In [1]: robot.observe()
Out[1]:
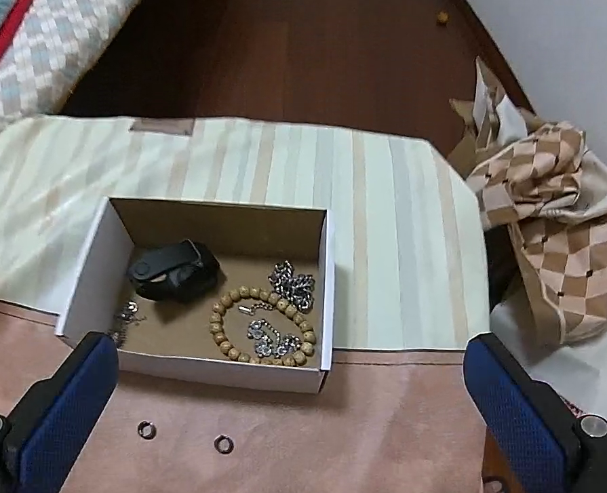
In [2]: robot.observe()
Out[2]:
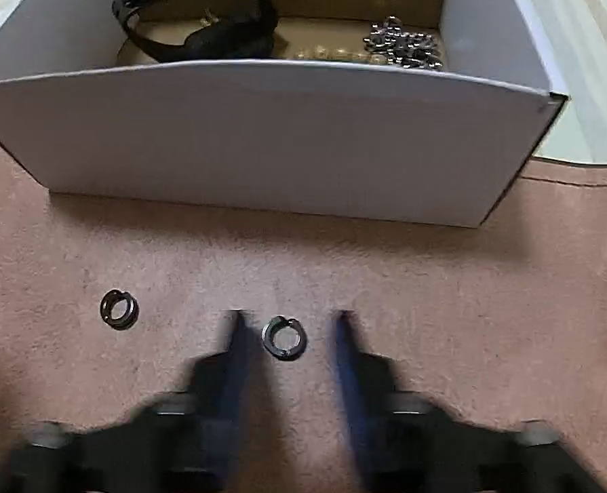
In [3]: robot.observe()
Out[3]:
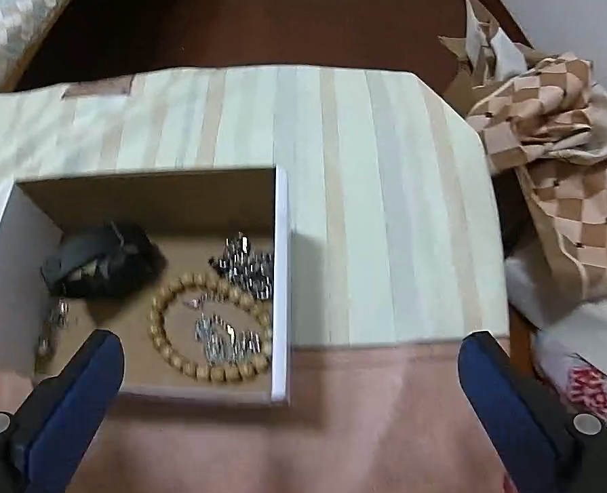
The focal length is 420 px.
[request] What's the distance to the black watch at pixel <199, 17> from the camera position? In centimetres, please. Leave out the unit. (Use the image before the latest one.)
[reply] 19.3
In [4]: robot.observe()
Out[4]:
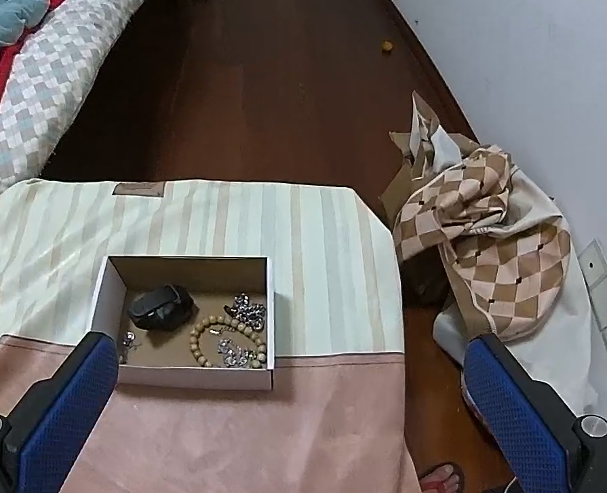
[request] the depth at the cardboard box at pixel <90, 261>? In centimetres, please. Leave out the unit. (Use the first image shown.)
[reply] 27.6
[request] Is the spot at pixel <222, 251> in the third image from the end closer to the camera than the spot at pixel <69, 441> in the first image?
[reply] no
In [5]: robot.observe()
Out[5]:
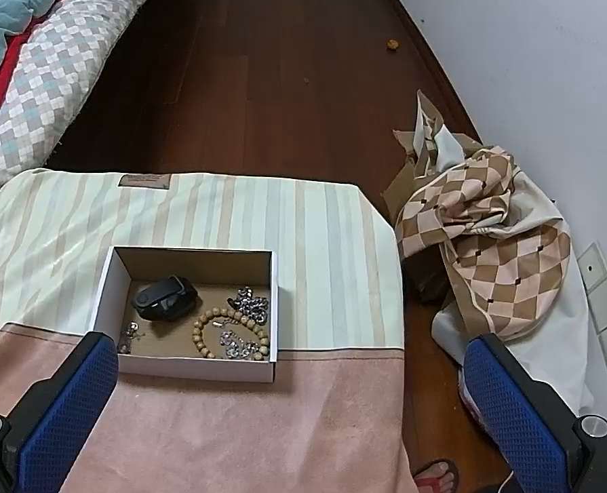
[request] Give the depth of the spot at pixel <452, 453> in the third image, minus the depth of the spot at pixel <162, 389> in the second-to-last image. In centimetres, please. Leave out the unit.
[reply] -18.5
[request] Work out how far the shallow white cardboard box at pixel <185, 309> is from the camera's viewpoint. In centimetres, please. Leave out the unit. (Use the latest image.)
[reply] 44.1
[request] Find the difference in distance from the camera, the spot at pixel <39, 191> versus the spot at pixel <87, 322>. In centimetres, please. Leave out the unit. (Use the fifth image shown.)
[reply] 9.3
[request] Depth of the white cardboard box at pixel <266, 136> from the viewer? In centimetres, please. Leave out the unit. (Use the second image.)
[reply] 10.8
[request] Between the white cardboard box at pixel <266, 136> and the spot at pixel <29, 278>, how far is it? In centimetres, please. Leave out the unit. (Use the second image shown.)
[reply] 11.3
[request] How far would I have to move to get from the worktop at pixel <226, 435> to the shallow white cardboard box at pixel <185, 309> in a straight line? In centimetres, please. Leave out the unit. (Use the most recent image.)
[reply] 14.3
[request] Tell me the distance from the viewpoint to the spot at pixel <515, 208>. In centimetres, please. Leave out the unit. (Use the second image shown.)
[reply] 14.5
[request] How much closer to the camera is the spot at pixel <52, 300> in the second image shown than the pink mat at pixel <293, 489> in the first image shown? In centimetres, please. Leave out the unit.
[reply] 12.1
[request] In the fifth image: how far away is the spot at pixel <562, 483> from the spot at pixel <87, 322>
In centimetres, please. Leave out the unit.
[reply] 47.6
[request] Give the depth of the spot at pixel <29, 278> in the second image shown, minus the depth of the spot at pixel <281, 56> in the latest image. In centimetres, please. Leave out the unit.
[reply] -140.7
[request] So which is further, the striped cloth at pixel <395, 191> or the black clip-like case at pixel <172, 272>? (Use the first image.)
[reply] striped cloth
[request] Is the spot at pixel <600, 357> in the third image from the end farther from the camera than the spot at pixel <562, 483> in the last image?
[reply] yes
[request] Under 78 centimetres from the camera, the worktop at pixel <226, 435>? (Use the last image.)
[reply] yes
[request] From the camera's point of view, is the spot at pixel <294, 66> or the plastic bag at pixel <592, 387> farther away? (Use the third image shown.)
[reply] plastic bag at pixel <592, 387>
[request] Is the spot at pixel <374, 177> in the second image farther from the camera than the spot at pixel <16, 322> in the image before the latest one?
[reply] no
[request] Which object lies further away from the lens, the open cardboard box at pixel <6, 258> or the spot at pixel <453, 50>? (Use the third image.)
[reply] spot at pixel <453, 50>
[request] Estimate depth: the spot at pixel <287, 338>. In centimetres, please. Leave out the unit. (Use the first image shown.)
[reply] 31.6
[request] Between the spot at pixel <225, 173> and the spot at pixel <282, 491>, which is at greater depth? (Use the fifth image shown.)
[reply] spot at pixel <225, 173>
